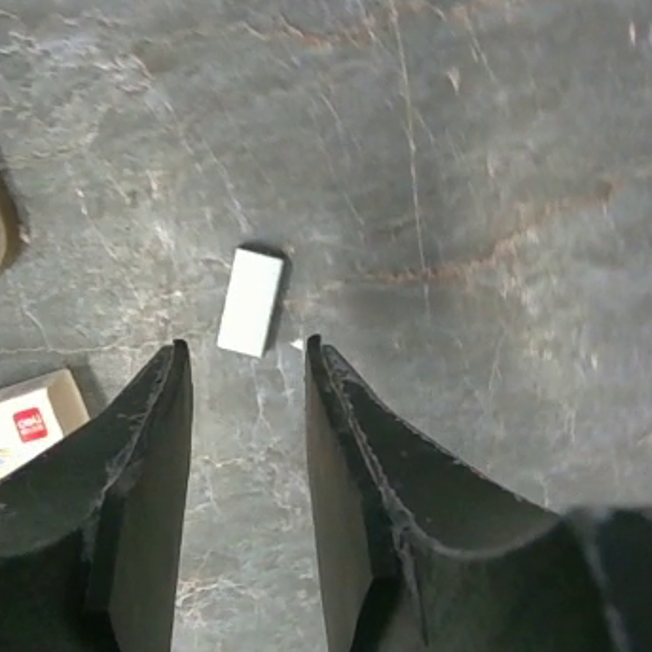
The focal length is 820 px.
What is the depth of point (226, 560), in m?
0.227
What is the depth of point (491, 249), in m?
0.197
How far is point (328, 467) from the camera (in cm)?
9.8
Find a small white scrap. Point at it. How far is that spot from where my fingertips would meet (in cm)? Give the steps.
Where the fingertips would meet: pixel (246, 362), depth: about 15.0 cm
Small white scrap: pixel (256, 268), depth: about 20.4 cm
Forward = object depth - fingertip depth = 20.4 - 15.0 = 5.4 cm
Right of the fingertips: about 0.2 cm
Down from the fingertips: about -1.7 cm
Straight-line distance = sqrt(forward^2 + right^2 + down^2) = sqrt(5.4^2 + 0.2^2 + (-1.7)^2) = 5.7 cm
